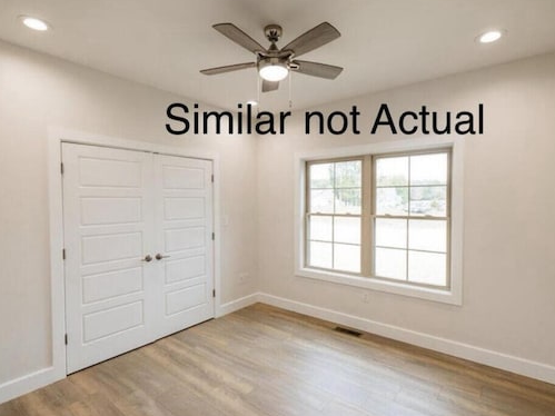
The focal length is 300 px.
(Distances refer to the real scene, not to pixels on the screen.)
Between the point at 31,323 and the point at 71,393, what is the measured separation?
65 cm

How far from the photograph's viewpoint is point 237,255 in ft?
13.7

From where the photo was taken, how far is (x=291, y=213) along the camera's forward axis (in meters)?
4.09

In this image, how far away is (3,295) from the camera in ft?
7.42

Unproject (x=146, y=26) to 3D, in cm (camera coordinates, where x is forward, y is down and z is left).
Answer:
(211, -128, 92)

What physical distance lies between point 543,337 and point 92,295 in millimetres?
3978

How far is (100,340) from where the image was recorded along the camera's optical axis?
2.81 m

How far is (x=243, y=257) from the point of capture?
425 cm

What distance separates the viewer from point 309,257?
4.13 metres

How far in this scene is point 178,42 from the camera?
91.3 inches

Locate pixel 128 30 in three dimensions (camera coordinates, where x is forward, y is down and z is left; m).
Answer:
(2.16, -1.28, 1.08)

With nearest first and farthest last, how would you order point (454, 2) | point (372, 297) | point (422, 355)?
point (454, 2) < point (422, 355) < point (372, 297)

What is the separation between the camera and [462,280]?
9.35 feet

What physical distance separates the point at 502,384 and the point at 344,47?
3027 millimetres

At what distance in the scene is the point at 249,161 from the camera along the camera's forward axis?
14.1 feet

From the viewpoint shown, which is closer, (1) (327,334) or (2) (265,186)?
(1) (327,334)

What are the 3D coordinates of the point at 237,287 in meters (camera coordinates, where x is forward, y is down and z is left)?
(4.16, 1.12, 0.56)

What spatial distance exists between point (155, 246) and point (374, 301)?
2.54 metres

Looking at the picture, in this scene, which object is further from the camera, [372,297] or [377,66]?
[372,297]

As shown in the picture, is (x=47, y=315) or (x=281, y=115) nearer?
(x=47, y=315)

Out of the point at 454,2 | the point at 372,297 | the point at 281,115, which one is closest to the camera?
the point at 454,2

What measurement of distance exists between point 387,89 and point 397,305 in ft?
7.75

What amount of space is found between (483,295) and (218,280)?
115 inches
